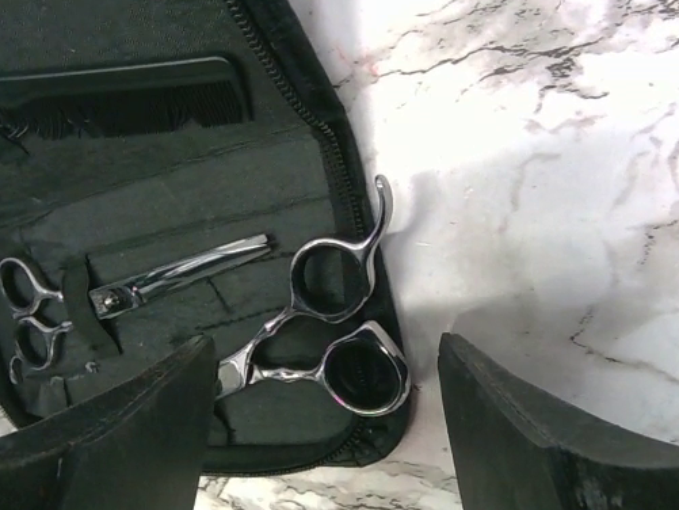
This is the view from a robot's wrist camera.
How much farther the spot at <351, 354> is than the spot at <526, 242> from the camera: 0.024 metres.
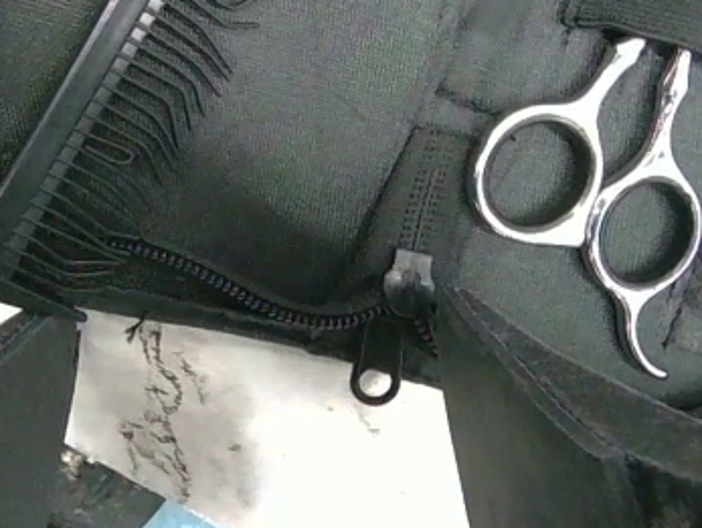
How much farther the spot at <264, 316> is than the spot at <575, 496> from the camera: 0.073 metres.
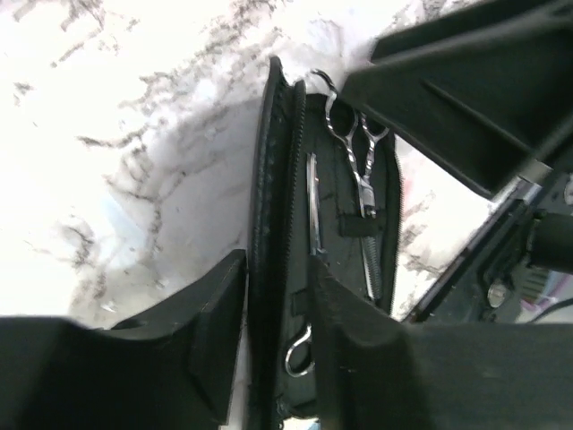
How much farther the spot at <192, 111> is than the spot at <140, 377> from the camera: 0.127 metres.
